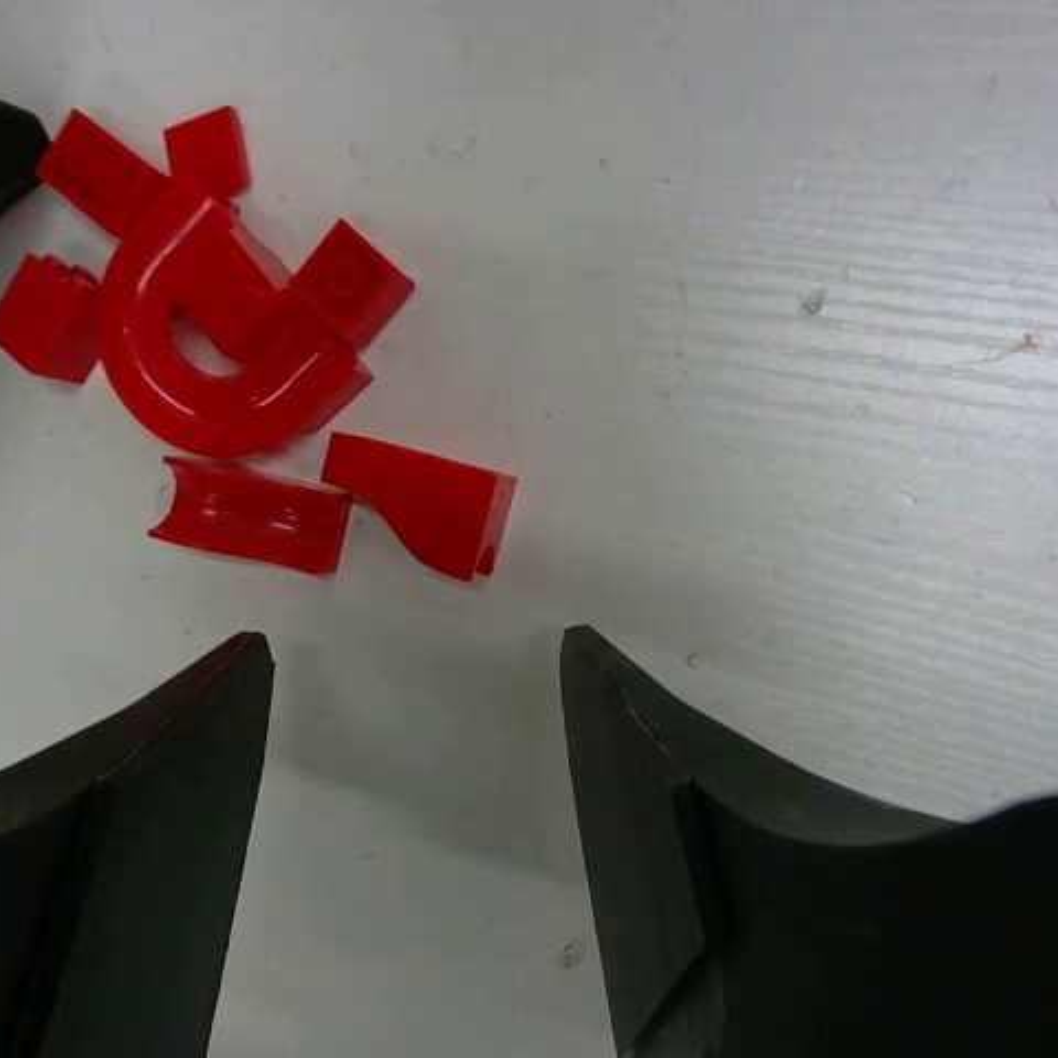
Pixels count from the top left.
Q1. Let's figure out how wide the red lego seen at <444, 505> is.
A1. 1.5 centimetres

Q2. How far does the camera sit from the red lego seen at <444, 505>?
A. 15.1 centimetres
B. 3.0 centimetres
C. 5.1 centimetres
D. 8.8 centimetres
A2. A.

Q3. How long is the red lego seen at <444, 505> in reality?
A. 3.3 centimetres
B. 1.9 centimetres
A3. A.

